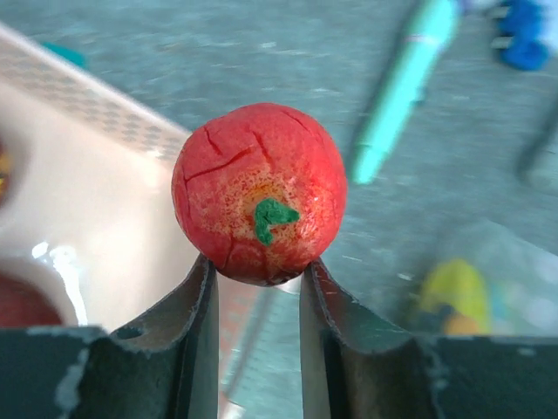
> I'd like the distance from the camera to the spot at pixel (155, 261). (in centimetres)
30.5 centimetres
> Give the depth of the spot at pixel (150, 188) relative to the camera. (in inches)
12.2 inches
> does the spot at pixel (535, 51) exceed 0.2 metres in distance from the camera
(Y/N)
Y
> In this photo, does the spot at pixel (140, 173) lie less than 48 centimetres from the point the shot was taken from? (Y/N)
Y
